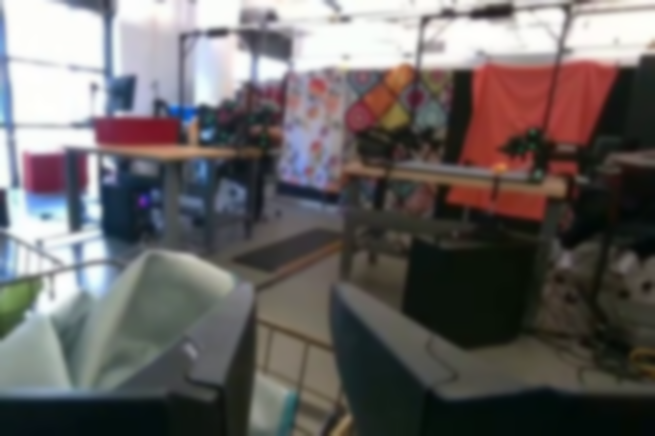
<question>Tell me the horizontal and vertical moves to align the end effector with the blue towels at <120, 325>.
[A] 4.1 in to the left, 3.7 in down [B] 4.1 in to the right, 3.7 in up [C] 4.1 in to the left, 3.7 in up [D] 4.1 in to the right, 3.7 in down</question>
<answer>A</answer>
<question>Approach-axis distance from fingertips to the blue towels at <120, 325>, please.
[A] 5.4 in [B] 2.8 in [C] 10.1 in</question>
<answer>A</answer>
